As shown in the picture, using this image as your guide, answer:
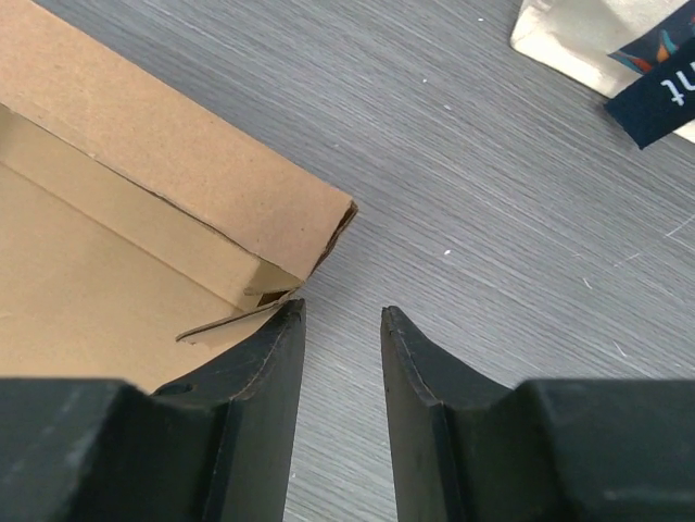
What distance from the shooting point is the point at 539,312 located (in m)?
0.265

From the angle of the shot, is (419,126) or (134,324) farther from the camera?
(419,126)

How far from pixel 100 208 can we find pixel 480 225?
0.218m

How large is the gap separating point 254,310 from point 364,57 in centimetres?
16.6

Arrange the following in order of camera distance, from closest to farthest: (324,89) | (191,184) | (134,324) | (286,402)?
(286,402) < (191,184) < (134,324) < (324,89)

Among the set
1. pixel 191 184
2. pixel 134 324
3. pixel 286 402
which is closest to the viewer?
pixel 286 402

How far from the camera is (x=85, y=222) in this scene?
226 millimetres

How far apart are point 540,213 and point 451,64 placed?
110 mm

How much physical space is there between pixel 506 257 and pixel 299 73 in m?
0.169

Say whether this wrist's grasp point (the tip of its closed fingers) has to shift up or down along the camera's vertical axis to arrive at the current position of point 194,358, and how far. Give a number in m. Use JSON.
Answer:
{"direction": "down", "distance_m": 0.035}

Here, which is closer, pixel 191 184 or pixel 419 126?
pixel 191 184

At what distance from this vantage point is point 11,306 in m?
0.219

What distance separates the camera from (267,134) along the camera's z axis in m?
0.248

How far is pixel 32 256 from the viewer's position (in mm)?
221

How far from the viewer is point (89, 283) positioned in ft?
0.736

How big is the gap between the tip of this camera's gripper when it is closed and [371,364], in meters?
0.109

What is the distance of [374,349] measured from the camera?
24.9cm

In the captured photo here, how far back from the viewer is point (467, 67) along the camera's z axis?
0.268m

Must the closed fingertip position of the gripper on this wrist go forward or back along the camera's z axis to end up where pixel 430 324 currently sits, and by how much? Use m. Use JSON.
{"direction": "forward", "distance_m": 0.105}

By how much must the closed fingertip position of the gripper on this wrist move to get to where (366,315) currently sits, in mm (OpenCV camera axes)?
(13, 14, 100)

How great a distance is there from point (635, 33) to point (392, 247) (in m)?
0.174

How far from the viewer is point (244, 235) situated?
134 mm

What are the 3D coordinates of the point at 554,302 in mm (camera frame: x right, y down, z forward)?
(129, 27, 267)

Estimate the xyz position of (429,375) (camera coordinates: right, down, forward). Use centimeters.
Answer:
(1.6, 2.2, 8.3)

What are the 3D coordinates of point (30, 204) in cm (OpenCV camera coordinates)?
(-16.9, -2.9, 22.3)

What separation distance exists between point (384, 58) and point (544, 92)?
0.107 meters
